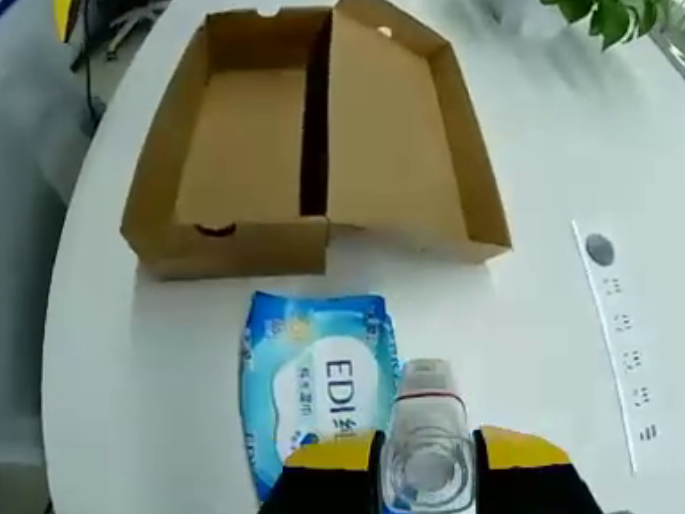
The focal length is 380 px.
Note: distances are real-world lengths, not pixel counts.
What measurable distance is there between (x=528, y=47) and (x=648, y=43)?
54.5cm

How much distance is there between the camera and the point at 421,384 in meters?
0.143

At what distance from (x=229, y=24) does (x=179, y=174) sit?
188 mm

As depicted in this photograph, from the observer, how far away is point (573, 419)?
26.7cm

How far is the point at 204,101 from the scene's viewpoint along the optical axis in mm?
406

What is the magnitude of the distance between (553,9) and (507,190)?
384mm

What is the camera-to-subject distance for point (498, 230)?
12.12 inches

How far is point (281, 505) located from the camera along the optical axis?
0.221ft

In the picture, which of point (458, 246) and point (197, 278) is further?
point (197, 278)

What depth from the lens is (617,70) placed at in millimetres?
527

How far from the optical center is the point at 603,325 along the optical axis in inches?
12.07

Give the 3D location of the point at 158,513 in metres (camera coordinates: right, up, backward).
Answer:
(-0.167, -0.202, -0.231)

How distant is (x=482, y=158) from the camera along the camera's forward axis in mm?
337

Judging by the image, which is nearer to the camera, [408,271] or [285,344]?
[285,344]

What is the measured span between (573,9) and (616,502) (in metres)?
0.653

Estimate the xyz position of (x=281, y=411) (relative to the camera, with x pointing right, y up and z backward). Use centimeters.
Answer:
(-4.5, -10.2, -23.9)

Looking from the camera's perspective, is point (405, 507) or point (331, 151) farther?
point (331, 151)
